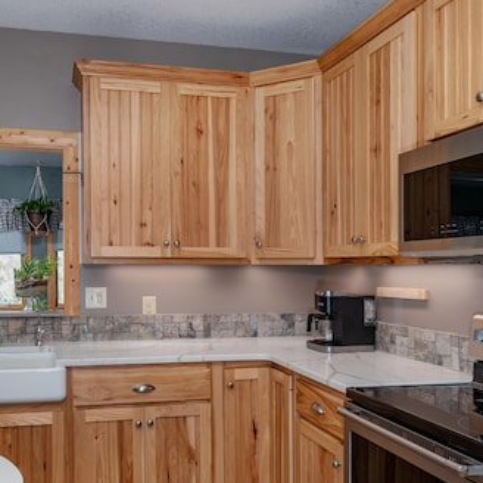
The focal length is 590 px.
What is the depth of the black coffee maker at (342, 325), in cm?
282.4
